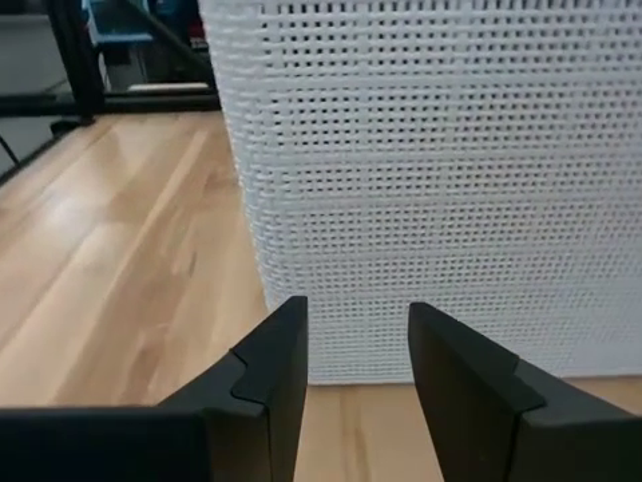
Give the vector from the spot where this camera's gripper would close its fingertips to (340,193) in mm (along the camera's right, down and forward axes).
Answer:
(-3, -38, 58)

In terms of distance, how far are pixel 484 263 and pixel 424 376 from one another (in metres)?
0.11

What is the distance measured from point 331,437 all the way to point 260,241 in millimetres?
112

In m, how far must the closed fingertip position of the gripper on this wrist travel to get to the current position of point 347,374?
0.14

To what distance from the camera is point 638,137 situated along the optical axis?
15.5 centimetres

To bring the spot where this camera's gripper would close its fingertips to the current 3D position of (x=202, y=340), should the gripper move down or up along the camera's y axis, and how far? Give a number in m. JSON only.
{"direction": "down", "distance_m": 0.045}

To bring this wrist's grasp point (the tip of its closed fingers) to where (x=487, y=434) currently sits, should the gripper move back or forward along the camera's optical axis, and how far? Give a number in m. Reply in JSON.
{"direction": "back", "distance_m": 0.042}

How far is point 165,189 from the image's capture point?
46.1 cm

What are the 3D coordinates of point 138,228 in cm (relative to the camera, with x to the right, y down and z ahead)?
(-16.7, -1.2, 39.7)

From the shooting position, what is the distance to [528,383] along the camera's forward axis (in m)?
0.07

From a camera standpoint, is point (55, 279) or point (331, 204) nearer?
point (331, 204)

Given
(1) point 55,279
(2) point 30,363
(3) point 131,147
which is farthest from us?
(3) point 131,147

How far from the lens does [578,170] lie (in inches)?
6.42

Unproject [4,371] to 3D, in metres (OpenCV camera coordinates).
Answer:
(-0.192, 0.079, 0.260)

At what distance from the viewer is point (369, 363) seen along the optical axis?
231 millimetres

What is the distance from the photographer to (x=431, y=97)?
14.5 cm

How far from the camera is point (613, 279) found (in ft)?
0.65

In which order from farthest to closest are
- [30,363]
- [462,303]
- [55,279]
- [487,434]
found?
[55,279]
[30,363]
[462,303]
[487,434]

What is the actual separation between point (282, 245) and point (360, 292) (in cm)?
4.3

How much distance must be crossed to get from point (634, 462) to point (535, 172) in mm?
141

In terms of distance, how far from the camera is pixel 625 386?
24.4 cm

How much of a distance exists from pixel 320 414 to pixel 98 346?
0.498ft

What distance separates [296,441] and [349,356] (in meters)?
0.14

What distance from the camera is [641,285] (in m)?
0.20

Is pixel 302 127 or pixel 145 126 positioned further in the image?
pixel 145 126

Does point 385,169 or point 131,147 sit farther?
point 131,147

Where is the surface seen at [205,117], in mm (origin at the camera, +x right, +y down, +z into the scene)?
(-176, -188, 660)
